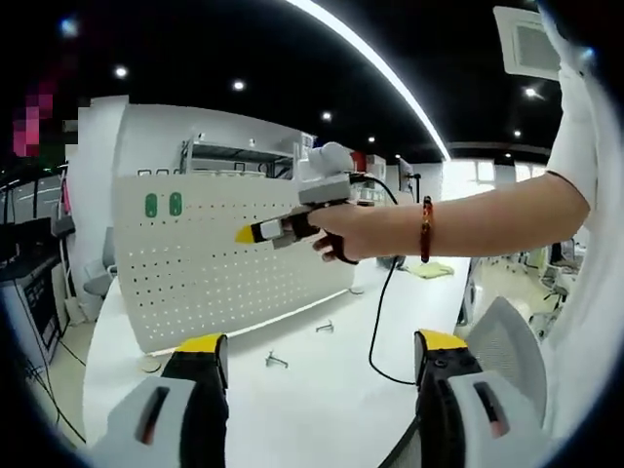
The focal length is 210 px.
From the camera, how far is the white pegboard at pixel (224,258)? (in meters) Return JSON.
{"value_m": 0.415}
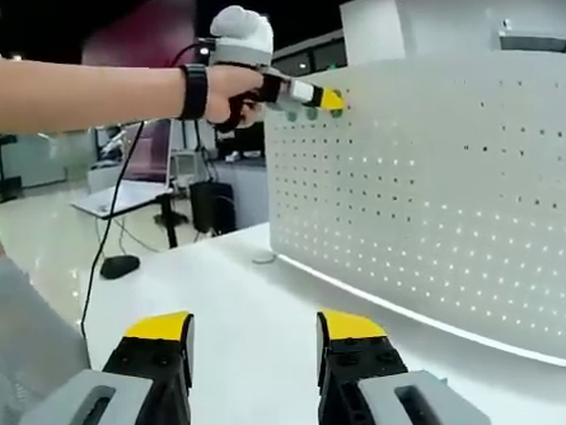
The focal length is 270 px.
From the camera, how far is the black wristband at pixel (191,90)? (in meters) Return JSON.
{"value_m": 0.238}
